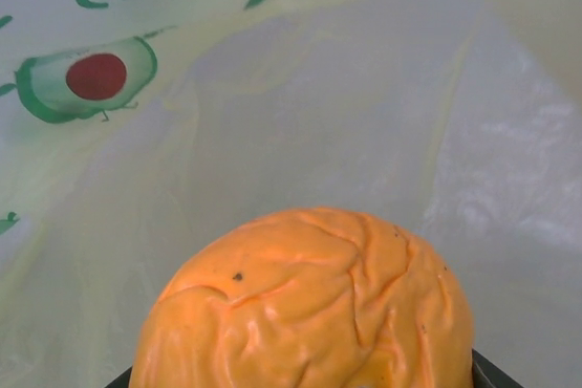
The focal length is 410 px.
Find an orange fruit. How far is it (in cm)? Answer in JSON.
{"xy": [310, 340], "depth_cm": 6.6}
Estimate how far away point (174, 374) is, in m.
0.067
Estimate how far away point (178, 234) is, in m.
0.245
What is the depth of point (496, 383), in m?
0.069
